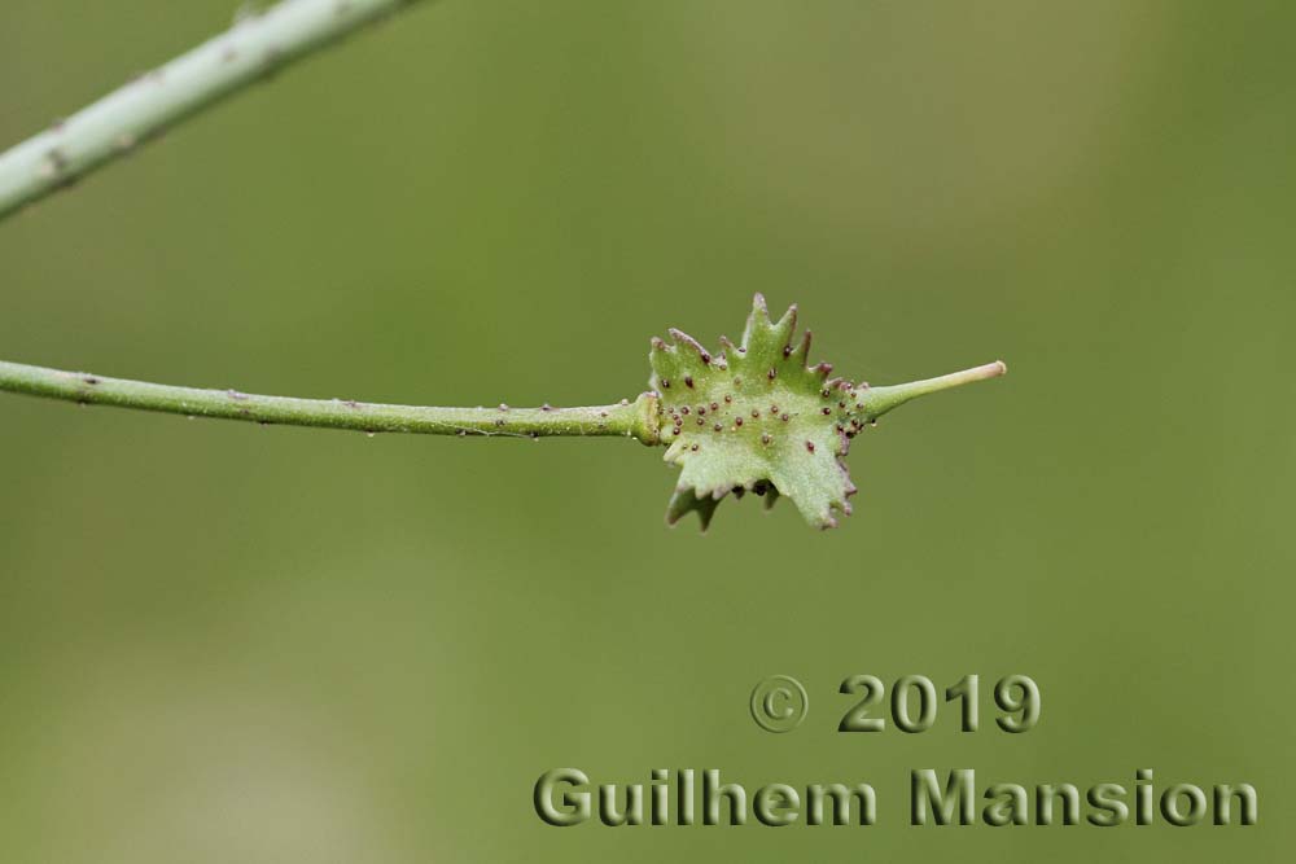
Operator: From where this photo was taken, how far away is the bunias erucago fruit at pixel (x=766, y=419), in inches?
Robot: The depth is 3.2 in.
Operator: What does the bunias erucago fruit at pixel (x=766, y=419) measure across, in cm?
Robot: 0.9 cm, roughly.
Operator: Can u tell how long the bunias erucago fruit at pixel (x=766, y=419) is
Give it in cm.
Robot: That's around 1.5 cm.
